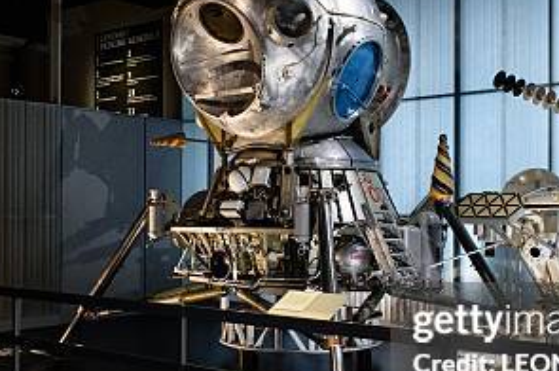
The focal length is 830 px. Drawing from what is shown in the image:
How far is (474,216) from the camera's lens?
16.1 ft

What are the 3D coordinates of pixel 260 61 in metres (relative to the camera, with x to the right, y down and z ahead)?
(-0.12, -0.81, 5.44)

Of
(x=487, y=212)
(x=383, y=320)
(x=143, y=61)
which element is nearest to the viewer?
(x=487, y=212)

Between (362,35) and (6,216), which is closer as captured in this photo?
(362,35)

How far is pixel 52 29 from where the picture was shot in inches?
417

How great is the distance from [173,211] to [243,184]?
1033mm

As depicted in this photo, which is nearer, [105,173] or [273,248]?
[273,248]

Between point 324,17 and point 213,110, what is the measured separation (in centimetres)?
100

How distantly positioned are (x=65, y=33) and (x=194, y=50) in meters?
10.2

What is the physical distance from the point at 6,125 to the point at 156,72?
4101mm

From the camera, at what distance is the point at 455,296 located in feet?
22.6

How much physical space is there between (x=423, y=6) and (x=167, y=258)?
4910 millimetres

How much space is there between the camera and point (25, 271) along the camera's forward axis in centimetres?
995

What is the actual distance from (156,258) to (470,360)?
26.7 feet

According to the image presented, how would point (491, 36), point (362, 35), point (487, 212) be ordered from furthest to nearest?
1. point (491, 36)
2. point (362, 35)
3. point (487, 212)

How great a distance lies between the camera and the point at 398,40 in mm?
6569

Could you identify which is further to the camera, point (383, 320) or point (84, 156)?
point (84, 156)

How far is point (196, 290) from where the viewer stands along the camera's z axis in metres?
6.62

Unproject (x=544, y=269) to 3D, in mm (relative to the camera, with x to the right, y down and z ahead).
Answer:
(1567, 499, 4870)

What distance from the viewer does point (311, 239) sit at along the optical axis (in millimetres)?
5607

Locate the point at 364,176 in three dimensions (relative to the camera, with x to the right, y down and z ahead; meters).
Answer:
(0.63, -0.06, 6.11)

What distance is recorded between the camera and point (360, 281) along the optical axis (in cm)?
570

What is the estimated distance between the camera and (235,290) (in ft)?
19.4
